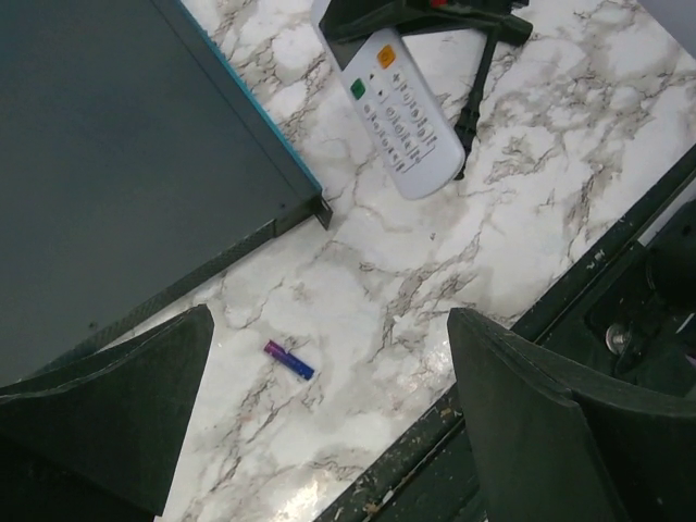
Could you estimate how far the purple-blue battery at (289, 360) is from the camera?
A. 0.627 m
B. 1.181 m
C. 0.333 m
C

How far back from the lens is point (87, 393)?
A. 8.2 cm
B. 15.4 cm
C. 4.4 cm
A

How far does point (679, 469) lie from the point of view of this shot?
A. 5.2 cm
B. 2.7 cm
A

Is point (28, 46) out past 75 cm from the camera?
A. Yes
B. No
B

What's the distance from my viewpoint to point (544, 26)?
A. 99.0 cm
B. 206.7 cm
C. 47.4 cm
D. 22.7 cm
C

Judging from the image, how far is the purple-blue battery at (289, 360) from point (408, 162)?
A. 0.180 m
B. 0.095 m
A

